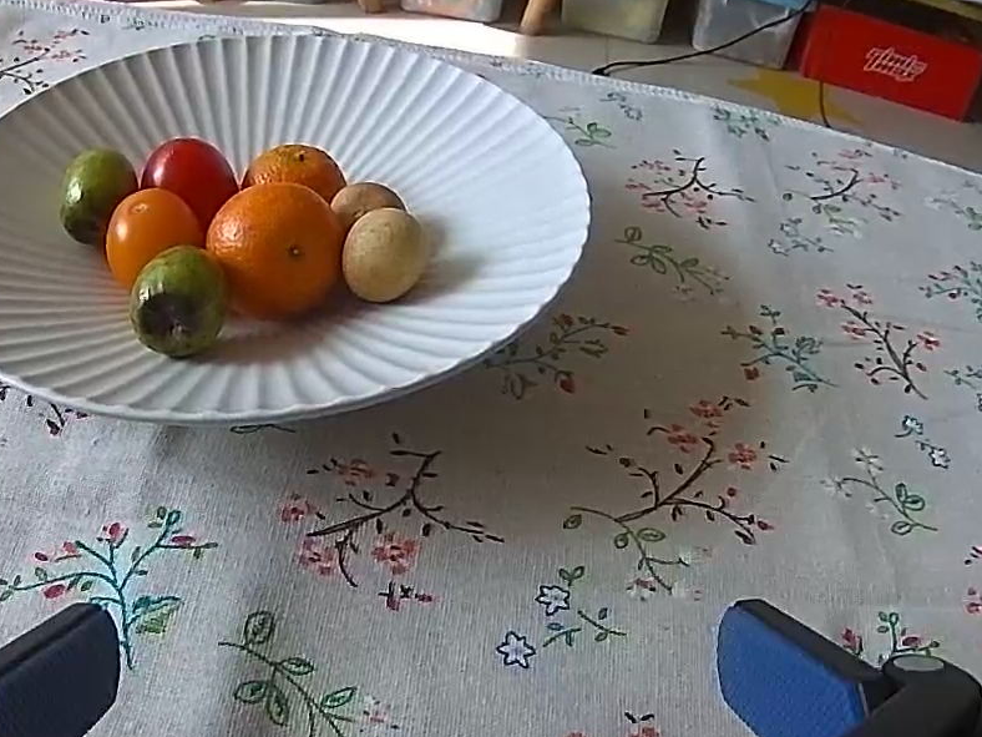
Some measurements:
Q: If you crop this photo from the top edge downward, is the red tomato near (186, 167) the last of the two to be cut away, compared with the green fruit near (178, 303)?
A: no
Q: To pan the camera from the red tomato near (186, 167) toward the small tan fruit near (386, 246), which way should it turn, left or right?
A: right
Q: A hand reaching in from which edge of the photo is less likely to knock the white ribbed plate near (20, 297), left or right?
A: right
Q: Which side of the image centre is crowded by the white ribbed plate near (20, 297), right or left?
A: left
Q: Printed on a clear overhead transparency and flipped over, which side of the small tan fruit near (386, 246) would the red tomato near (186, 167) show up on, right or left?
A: right
